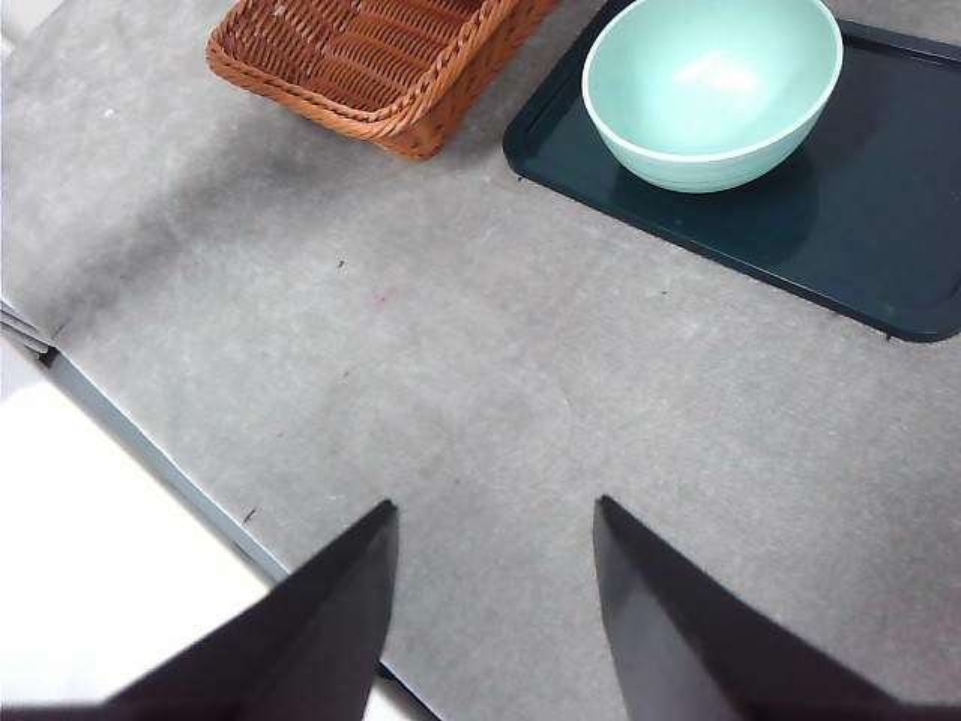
If the photo were rotated 180 degrees, which side would the bowl located at (x=709, y=89) end up on, left or right?
a. left
b. right
a.
Would cropping away the left half of this picture keep the part of the bowl located at (x=709, y=89) in view?
a. no
b. yes
b.
To centre the tray located at (x=841, y=226) in a zoomed-in view, which direction should the image itself be dragged, left or right?
a. right
b. left
b.
